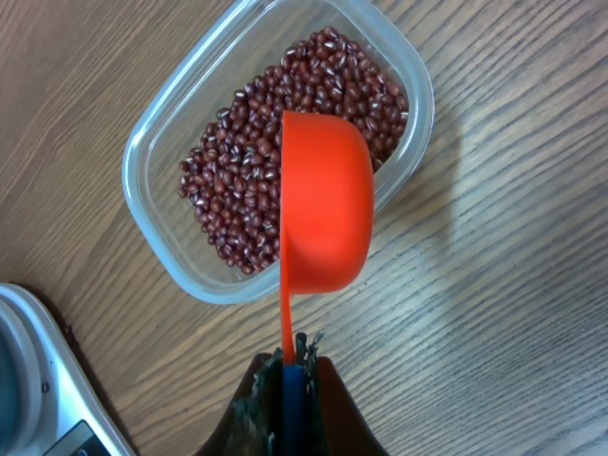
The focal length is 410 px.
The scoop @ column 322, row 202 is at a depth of 5.0 in.
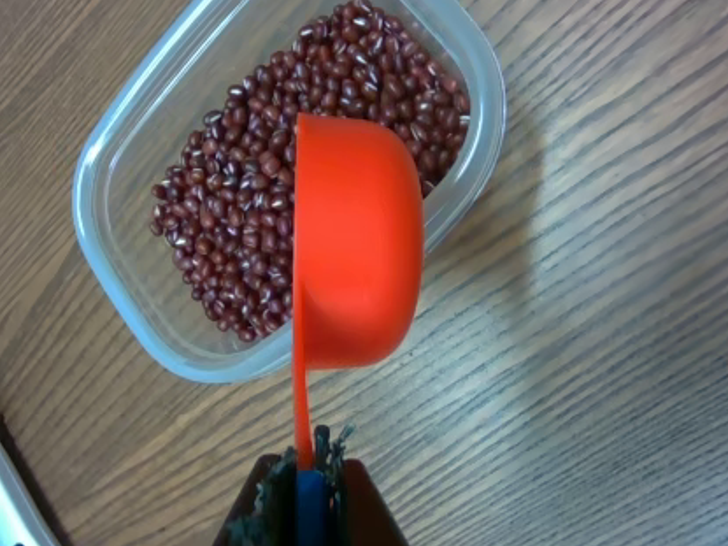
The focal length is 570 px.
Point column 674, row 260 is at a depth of 8.6 in.
